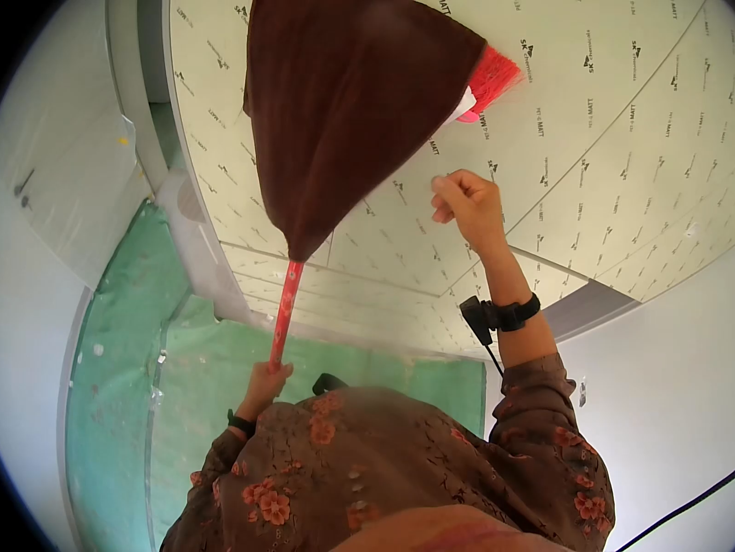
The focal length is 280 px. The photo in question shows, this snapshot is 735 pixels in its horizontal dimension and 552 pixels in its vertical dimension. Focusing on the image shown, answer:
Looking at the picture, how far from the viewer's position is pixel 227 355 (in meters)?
1.328

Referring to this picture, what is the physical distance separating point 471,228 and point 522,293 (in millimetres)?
107

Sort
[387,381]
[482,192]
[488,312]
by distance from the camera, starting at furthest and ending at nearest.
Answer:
[387,381] → [488,312] → [482,192]

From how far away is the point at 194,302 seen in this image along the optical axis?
135.6 centimetres

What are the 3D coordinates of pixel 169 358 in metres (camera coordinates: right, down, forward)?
(-1.097, 0.438, 1.225)

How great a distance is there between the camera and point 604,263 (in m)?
0.561

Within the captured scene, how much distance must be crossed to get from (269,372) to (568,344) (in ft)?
3.697

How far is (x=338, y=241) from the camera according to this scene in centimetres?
72.0

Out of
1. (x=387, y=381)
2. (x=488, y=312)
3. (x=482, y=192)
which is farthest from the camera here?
(x=387, y=381)

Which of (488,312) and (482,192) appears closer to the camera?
(482,192)

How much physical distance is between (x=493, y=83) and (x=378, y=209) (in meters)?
0.365

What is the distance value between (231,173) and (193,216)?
0.425 m

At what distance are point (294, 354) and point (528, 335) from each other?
4.263ft

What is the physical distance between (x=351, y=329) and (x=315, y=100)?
113.4cm

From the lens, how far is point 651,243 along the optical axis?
0.440m

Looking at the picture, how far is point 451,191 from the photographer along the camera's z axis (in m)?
0.315

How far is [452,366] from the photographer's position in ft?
4.963

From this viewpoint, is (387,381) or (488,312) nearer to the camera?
(488,312)

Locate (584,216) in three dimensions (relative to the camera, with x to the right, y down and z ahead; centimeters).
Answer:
(45.4, -12.9, 45.7)

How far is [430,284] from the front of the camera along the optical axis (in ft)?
2.711

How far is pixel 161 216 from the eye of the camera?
4.788ft

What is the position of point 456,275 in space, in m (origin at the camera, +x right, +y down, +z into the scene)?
(0.250, -0.002, 0.770)
